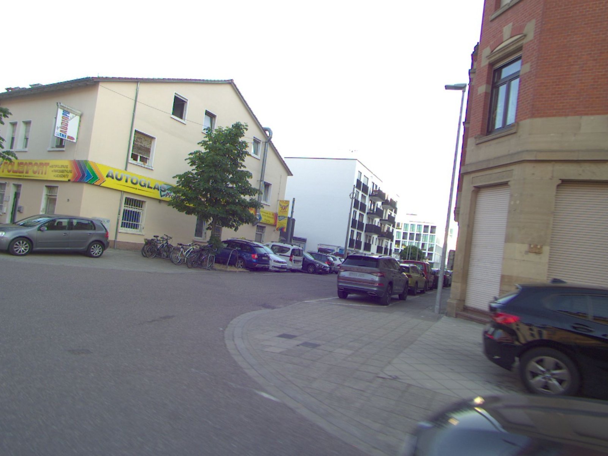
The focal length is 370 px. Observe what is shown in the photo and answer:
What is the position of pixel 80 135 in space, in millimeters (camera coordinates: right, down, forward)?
(-10941, -4368, 18351)

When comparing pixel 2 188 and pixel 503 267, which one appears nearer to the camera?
pixel 503 267

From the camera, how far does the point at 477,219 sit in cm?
1125

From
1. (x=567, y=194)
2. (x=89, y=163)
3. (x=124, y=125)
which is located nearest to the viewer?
(x=567, y=194)

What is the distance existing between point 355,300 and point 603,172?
8.05 metres

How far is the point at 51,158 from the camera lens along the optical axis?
1942 cm

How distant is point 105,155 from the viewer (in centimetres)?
1866

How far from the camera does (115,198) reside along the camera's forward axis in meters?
19.3

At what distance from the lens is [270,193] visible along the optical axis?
1248 inches

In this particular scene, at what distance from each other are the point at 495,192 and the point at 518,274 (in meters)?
2.51

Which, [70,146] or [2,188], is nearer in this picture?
[70,146]

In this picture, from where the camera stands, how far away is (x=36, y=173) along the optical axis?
64.7ft

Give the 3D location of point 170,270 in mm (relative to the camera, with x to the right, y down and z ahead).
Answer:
(-5476, 1694, 15312)

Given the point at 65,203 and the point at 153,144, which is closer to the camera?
the point at 65,203

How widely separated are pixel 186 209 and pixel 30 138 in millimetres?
9938

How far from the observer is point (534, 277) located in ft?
30.5

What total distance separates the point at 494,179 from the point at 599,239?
282 centimetres

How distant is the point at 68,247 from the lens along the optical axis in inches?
546

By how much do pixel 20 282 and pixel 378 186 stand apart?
62155 millimetres

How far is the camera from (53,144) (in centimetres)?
1984

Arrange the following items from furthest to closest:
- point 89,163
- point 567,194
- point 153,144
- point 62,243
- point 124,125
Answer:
point 153,144 → point 124,125 → point 89,163 → point 62,243 → point 567,194

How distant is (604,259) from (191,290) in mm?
10491

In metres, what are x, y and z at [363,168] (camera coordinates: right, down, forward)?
(9.22, -8.78, 58.52)
